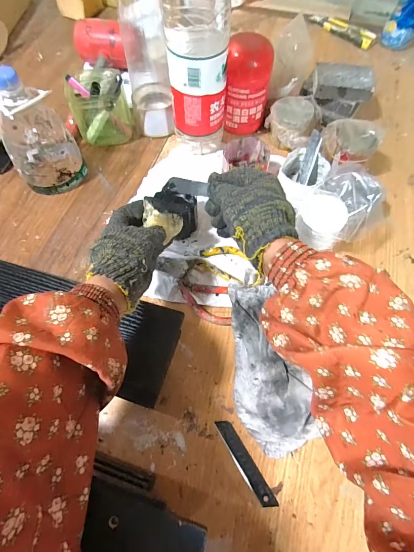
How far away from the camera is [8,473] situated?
158 mm

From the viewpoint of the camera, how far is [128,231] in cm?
31.9

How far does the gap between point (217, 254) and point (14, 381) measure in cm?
31.8

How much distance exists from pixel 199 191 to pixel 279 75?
32.3 cm

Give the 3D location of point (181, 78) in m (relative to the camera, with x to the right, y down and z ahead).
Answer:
(-0.036, -0.283, 0.439)

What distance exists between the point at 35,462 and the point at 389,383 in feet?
0.780

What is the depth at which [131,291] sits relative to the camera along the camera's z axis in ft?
0.989

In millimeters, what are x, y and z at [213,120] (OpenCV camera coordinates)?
(10, -255, 501)

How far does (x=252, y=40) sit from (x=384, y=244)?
373mm

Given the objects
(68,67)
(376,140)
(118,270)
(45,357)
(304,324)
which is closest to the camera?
(45,357)

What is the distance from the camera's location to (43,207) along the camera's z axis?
20.04 inches

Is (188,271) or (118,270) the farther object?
(188,271)

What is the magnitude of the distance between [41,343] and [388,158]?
624 millimetres

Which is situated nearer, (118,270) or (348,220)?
(118,270)

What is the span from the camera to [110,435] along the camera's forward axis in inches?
13.99

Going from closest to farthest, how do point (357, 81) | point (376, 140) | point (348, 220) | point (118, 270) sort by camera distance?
point (118, 270), point (348, 220), point (376, 140), point (357, 81)

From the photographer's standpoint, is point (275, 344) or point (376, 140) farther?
point (376, 140)

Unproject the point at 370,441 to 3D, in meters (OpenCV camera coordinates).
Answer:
(0.128, 0.129, 0.239)

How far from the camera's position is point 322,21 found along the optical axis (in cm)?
75.2

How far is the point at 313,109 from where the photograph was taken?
0.525 meters

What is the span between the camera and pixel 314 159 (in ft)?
1.491

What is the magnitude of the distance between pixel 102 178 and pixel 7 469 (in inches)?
18.54

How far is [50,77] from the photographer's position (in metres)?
0.667
